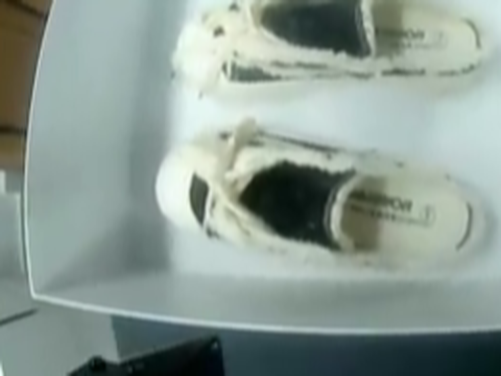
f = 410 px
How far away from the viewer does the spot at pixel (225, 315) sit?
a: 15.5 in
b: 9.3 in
b
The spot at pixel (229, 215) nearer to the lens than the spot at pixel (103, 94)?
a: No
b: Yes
b
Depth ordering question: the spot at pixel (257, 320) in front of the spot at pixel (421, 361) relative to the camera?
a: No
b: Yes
b
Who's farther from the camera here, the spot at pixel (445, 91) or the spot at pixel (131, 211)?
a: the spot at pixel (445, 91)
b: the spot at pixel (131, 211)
b
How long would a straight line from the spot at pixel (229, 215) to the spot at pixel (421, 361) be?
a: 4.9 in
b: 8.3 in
b
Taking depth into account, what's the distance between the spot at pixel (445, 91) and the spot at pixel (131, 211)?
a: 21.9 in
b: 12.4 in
b
